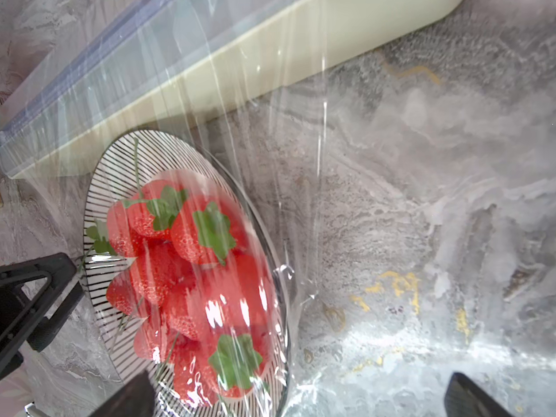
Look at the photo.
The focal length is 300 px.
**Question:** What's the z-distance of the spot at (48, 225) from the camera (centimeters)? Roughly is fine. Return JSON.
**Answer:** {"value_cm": 40}

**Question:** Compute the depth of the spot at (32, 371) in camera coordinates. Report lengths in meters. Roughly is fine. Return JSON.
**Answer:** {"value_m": 0.54}

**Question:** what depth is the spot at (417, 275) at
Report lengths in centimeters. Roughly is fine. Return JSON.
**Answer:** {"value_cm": 14}

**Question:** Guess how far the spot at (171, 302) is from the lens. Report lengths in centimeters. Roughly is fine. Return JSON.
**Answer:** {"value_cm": 19}

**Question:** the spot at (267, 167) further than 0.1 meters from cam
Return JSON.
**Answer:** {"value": true}

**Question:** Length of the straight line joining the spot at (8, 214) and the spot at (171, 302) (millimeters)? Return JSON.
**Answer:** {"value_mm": 463}

